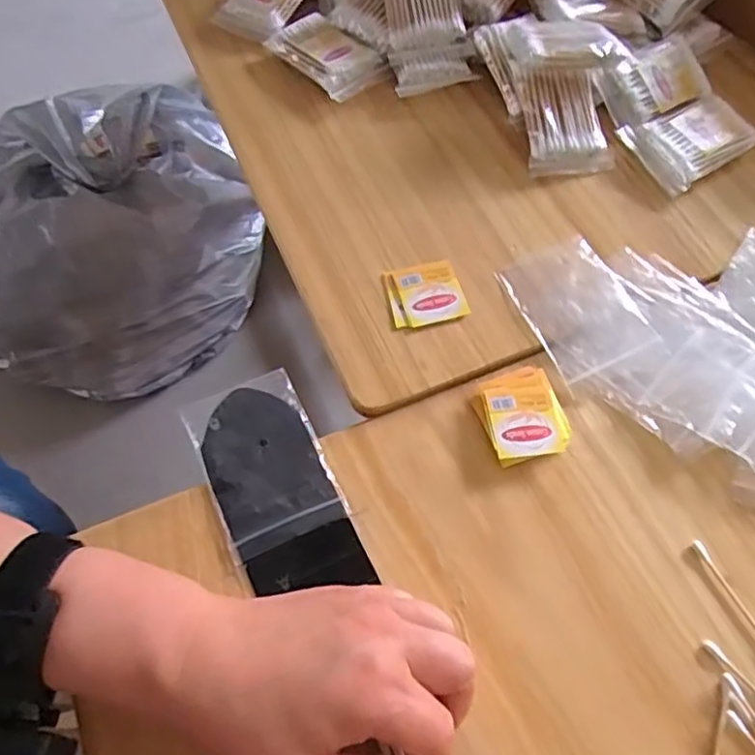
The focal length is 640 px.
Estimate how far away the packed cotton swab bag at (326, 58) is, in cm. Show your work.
Endpoints: (288, 24), (369, 87)
Real size: about 8.1 cm
Size in pixels = sqrt((369 - 288)^2 + (87 - 24)^2) = 103 px
Distance = focal length * real size / size in pixels = 640 * 8.1 / 103 = 50.3 cm
